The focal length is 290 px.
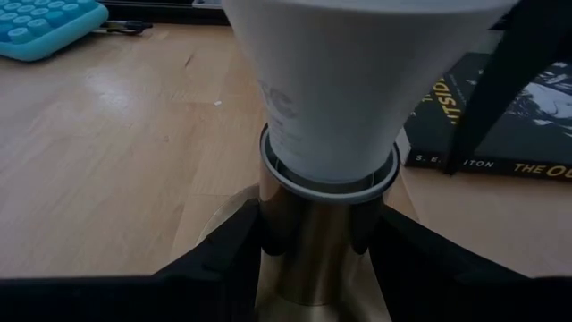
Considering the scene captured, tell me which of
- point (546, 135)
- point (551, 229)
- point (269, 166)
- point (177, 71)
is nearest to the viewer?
point (269, 166)

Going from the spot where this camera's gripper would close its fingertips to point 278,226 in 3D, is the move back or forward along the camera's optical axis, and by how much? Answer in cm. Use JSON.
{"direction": "back", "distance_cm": 2.2}

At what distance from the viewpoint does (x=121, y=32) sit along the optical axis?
33.6 centimetres

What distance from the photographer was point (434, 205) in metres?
0.17

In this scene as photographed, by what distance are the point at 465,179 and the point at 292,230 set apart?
15.8 cm

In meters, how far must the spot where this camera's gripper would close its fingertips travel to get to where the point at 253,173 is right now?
0.08

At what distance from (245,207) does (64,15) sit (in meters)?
0.33

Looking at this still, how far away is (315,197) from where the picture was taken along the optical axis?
74 mm

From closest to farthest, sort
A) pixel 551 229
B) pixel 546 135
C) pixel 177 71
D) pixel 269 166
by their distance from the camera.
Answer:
1. pixel 269 166
2. pixel 551 229
3. pixel 546 135
4. pixel 177 71

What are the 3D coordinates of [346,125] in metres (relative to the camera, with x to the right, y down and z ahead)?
(0.012, -0.007, 0.061)

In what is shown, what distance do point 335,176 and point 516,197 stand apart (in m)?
0.17

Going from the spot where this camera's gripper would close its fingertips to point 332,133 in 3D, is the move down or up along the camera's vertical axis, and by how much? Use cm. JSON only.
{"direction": "up", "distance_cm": 2.5}

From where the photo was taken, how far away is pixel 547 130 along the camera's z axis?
20.6 centimetres

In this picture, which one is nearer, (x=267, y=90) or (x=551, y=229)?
(x=267, y=90)

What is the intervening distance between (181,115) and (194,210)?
0.10 m

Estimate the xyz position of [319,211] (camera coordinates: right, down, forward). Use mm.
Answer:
(8, 13, 77)

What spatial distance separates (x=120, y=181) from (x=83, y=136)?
2.27 inches

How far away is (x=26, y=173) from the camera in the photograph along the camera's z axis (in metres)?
0.17

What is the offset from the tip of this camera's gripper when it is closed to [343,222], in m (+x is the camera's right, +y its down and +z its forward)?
(0.005, -0.002, -0.030)

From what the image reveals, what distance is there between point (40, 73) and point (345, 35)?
31.9 cm

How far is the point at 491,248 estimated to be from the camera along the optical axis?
0.15m

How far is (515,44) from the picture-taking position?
0.264ft

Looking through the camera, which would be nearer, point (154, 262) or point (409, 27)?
point (409, 27)

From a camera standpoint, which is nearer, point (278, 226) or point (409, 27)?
point (409, 27)

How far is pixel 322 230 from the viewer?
0.268ft

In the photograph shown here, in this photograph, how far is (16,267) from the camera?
0.13m

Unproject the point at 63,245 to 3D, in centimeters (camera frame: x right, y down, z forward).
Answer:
(-10.9, 4.1, 13.9)
